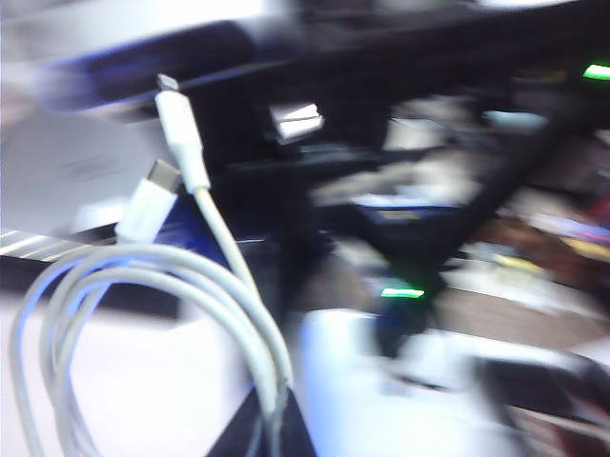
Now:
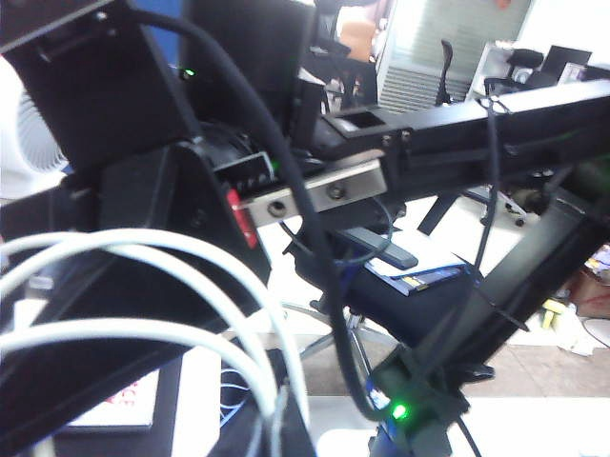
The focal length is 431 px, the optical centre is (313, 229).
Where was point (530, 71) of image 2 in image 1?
hidden
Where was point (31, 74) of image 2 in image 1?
moved
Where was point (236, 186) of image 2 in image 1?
moved
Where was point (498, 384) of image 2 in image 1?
[456, 325]
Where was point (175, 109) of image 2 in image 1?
moved
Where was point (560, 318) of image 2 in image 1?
[525, 279]
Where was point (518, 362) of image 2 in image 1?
[478, 310]
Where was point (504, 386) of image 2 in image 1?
[462, 327]
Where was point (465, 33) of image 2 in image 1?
out of view
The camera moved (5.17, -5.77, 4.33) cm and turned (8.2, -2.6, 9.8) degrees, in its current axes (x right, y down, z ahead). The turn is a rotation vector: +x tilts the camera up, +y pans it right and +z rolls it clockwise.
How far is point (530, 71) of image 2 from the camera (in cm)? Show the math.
Same point in image 1: hidden, so can't triangulate
Depth by eye ≈ 336.6 cm
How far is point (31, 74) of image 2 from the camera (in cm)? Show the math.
Same point in image 1: it moved, so can't triangulate
Depth by eye ≈ 12.2 cm
